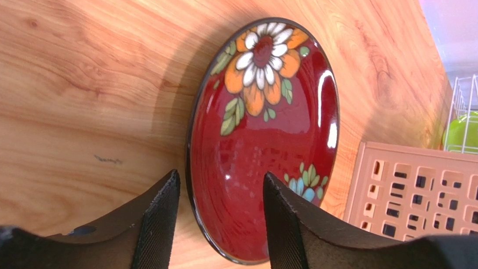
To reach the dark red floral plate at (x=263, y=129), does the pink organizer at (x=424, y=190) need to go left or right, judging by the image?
Left.

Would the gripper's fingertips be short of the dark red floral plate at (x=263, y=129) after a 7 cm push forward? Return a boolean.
False

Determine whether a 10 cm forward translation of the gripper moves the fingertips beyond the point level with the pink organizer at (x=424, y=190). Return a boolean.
True

